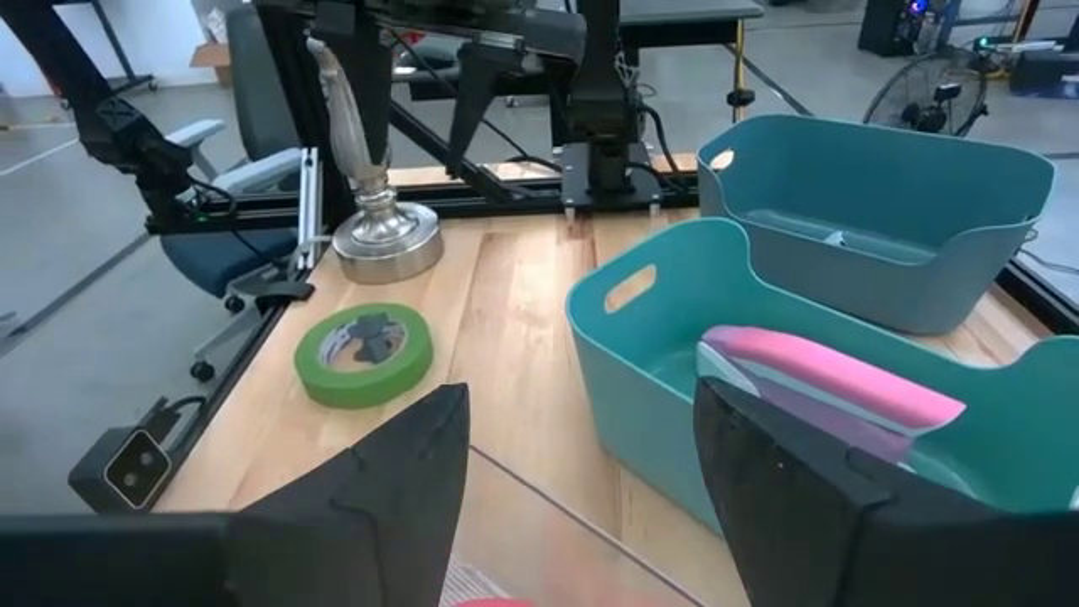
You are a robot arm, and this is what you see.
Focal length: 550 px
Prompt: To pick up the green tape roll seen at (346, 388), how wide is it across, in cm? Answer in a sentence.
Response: Measured across, the green tape roll seen at (346, 388) comes to 11.6 cm.

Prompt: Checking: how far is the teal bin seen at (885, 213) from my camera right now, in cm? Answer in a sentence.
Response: The teal bin seen at (885, 213) lies at roughly 57.8 cm from the camera.

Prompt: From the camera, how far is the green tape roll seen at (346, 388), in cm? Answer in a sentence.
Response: Relative to the camera, the green tape roll seen at (346, 388) sits at a depth of 44.9 cm.

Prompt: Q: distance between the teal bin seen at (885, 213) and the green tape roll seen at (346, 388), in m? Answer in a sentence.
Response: The straight-line distance between the teal bin seen at (885, 213) and the green tape roll seen at (346, 388) is 0.570 m.

